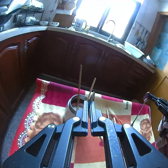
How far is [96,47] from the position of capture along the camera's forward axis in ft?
2.90

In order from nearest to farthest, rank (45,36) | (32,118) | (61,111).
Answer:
(32,118) < (61,111) < (45,36)

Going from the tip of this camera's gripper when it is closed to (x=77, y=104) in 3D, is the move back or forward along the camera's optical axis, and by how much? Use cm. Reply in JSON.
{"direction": "forward", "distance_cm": 16.2}

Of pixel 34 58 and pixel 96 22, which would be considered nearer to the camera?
pixel 34 58

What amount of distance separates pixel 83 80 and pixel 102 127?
3.718ft

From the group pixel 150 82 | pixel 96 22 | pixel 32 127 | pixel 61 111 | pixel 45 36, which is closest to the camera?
pixel 32 127

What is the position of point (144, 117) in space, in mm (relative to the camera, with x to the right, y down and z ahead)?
(476, 263, 451)

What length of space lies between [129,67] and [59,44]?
1002 mm

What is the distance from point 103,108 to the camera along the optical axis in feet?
1.39

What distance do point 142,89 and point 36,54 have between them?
1750 millimetres

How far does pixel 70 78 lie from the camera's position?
3.958ft

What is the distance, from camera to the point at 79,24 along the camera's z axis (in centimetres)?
101.7

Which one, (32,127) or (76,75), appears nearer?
(32,127)

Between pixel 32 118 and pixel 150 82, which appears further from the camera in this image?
pixel 150 82

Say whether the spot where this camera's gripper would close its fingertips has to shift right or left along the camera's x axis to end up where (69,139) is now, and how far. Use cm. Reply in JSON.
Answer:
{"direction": "left", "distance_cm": 1.8}

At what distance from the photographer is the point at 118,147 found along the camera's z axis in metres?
0.04

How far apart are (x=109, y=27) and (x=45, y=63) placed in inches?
50.88

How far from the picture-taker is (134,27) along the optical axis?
1.02 metres

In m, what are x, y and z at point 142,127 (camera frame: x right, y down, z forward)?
(0.412, 0.312, 0.388)

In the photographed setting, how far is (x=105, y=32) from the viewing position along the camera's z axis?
48.73 inches

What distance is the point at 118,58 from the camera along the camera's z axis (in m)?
0.94

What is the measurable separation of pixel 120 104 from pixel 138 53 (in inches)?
36.37

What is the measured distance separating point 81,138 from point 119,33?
1684 millimetres

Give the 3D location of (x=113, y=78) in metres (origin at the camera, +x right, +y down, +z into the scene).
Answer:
(0.445, -0.085, 1.126)

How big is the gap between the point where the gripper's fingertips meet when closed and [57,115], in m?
0.26

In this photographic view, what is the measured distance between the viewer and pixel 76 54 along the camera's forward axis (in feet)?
3.15

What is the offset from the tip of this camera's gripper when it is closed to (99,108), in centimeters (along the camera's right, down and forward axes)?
(7.9, 9.7, 29.1)
